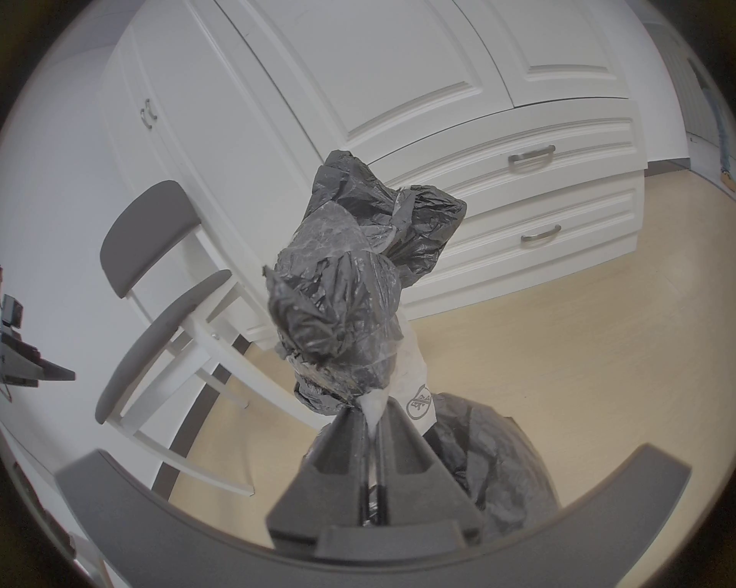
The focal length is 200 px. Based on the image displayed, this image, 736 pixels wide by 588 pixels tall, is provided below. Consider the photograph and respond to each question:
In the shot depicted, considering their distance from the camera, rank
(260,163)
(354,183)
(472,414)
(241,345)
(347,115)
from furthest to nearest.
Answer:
(241,345), (260,163), (347,115), (472,414), (354,183)

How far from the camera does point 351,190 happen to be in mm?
100

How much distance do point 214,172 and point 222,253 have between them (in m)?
0.267

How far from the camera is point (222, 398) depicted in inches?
30.75

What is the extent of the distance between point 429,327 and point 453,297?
0.362 feet

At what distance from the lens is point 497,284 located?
0.484 m

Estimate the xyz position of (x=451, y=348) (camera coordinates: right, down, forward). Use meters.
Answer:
(0.211, 0.137, 0.472)

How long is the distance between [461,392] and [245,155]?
0.732 m

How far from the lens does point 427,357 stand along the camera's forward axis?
491mm

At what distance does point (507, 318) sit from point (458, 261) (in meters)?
0.198

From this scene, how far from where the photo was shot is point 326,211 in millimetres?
87

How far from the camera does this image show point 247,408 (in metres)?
0.648

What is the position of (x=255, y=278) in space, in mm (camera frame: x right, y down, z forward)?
(-377, -55, 616)

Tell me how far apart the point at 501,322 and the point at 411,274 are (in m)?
0.466

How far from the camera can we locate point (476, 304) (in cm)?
53.4

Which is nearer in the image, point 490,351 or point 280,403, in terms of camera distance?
point 280,403

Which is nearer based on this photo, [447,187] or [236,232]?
[447,187]

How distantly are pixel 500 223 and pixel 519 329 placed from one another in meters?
0.255

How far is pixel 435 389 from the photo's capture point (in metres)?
0.414

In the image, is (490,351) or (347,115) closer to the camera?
(347,115)

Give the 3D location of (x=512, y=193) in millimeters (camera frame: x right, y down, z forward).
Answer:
(295, -207, 324)

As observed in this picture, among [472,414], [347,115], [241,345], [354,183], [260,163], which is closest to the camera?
[354,183]

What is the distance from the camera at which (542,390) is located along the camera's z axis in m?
0.283
